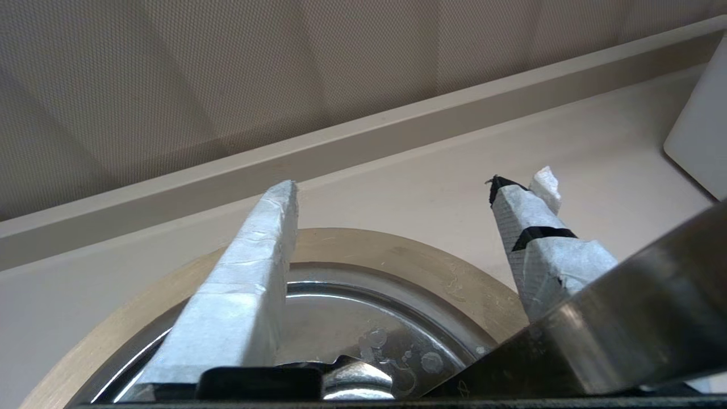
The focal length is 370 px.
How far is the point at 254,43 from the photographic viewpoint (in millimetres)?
216

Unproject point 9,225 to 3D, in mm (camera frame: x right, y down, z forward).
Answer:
(-217, 12, 220)

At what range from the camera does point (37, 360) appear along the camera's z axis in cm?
19.7

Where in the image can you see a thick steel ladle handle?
(625, 334)

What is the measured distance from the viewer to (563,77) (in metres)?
0.268

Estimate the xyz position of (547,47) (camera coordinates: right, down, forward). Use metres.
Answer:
(0.140, -0.122, 0.282)

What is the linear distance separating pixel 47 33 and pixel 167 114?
0.065 metres

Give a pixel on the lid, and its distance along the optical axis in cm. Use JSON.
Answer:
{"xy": [341, 324], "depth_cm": 18.6}

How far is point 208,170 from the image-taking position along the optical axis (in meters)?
0.240

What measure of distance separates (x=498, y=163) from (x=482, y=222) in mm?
52

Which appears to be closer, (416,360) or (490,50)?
(416,360)

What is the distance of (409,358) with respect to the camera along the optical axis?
0.569 ft

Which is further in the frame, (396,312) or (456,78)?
(456,78)

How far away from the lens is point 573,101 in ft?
0.925

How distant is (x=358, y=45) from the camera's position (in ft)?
0.784

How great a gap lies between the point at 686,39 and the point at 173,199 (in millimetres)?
389

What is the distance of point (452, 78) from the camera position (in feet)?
0.917

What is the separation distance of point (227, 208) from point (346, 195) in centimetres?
8.1

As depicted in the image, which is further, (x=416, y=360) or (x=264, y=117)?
(x=264, y=117)
